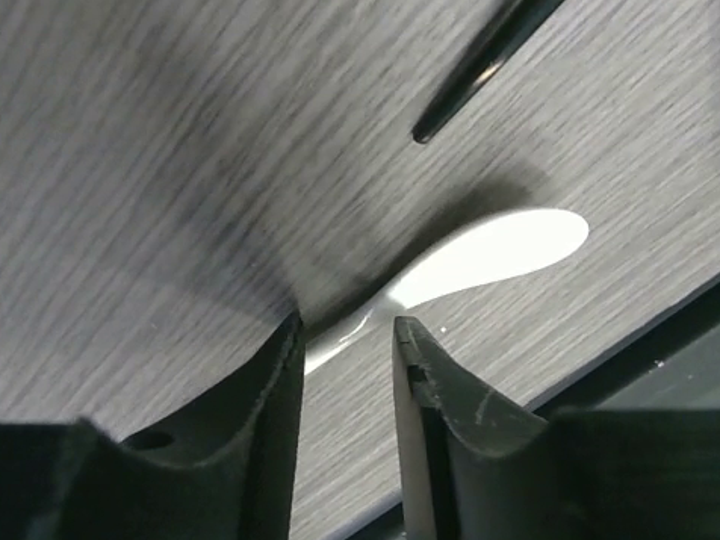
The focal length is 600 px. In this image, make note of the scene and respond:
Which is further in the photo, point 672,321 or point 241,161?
point 672,321

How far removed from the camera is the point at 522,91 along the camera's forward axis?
11.5 centimetres

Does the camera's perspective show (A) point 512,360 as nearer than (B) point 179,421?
No

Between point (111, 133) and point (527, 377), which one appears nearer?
point (111, 133)

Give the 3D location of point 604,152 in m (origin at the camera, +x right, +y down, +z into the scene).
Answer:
(0.054, -0.026, 0.130)

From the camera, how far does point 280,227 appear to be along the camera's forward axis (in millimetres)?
128

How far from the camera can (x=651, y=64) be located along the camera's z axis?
0.116 meters

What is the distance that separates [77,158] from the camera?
10.7 cm

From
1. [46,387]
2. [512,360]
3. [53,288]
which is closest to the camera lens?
[53,288]

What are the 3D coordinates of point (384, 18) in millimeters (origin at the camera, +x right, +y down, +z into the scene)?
(4, -43, 100)

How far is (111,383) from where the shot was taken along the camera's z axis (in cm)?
15.3

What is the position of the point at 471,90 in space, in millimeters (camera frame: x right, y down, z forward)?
(20, -33, 108)

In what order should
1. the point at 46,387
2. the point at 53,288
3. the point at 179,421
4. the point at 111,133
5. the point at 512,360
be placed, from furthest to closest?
the point at 512,360
the point at 46,387
the point at 53,288
the point at 111,133
the point at 179,421

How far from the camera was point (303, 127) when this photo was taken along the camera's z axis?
0.366 ft

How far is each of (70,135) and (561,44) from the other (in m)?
0.091

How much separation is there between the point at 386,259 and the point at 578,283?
58mm

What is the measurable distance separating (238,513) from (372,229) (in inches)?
3.17

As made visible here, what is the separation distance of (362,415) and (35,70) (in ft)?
0.433

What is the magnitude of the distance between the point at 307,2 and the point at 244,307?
0.074 m

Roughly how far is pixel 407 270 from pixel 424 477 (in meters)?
0.059

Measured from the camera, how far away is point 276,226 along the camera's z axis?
127 mm

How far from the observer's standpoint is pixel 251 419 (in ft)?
0.262

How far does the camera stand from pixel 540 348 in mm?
181
